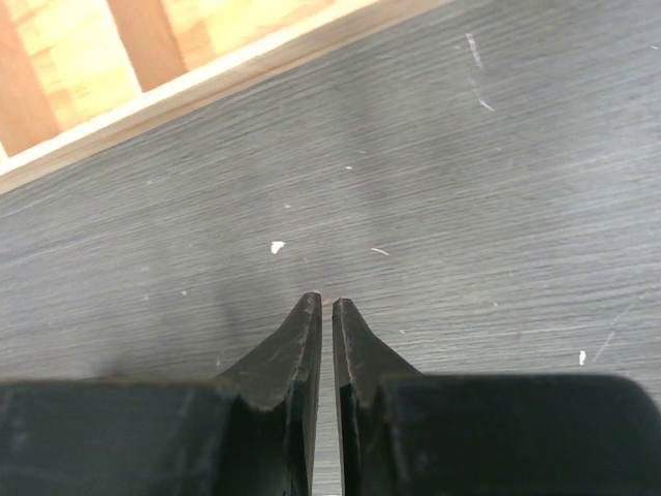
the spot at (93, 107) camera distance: 29 centimeters
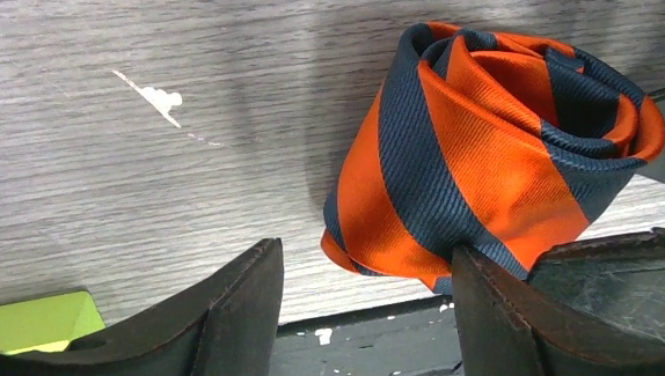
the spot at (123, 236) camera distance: 17 centimeters
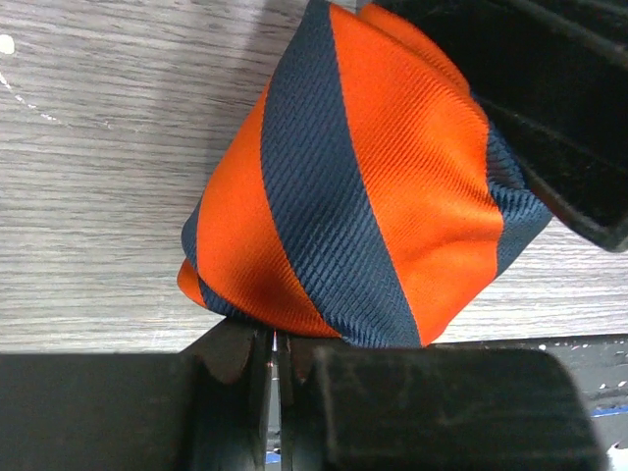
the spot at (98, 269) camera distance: 13 centimeters
